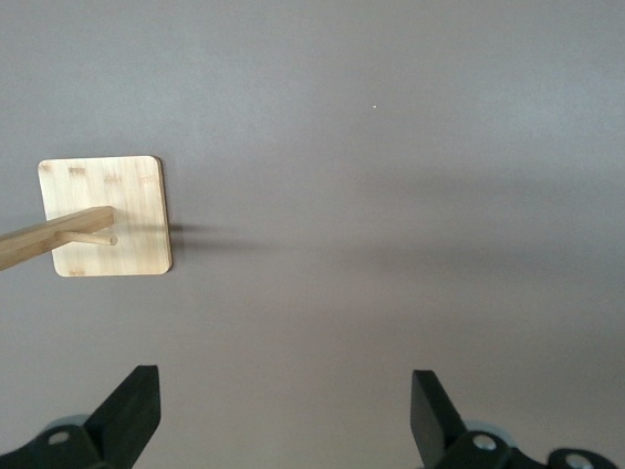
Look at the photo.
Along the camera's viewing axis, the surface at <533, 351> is 61.4 cm out.
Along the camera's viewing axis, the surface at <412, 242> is 58.2 cm out.
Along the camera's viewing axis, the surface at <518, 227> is 57.4 cm out.
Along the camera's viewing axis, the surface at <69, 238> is 44.7 cm out.
